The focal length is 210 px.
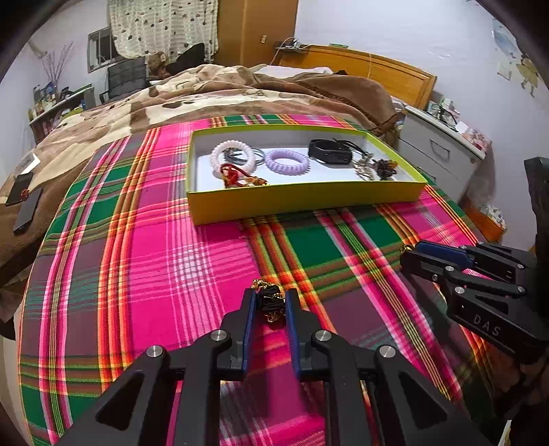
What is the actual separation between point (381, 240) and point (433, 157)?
82.4cm

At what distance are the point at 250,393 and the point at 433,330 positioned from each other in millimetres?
145

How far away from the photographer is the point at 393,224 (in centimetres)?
19.8

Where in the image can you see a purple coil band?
(287, 160)

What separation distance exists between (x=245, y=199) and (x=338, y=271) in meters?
0.092

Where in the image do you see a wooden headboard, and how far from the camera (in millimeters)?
[371,72], 956 millimeters

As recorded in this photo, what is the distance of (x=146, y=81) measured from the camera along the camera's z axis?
56.74 inches

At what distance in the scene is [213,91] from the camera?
0.838 m

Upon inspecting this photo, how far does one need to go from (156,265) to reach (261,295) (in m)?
0.085

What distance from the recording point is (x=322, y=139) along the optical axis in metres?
0.297

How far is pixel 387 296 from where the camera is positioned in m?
0.142

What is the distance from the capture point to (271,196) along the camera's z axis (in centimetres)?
16.9

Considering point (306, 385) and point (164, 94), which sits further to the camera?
point (164, 94)

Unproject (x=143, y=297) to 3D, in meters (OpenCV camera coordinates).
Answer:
(-0.090, 0.040, 0.124)

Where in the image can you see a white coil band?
(233, 156)

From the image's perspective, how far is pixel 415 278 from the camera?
0.155 m

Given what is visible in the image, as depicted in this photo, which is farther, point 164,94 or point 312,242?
point 164,94

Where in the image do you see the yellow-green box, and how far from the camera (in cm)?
(302, 202), 18.6 cm

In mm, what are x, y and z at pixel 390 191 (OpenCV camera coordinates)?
(132, -54, 204)

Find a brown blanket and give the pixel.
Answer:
[206,93]

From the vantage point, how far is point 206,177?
0.719 feet

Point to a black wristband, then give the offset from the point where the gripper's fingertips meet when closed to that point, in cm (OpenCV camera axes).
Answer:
(329, 151), offset (7.4, -14.8, 11.5)

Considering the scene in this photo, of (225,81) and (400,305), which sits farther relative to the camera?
(225,81)
